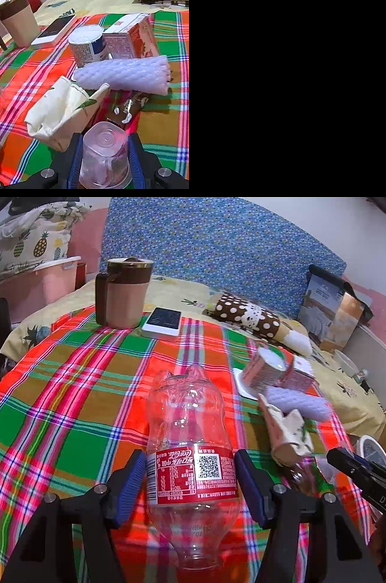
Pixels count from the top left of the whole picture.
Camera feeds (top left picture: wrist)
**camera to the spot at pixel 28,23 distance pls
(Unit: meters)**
0.399 meters

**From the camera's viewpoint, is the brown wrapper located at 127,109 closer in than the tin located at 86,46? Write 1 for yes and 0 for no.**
1

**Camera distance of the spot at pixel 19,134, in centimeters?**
21.4 centimeters

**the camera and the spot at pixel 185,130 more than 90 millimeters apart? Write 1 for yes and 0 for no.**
1

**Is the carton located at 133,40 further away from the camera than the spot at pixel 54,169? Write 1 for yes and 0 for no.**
1

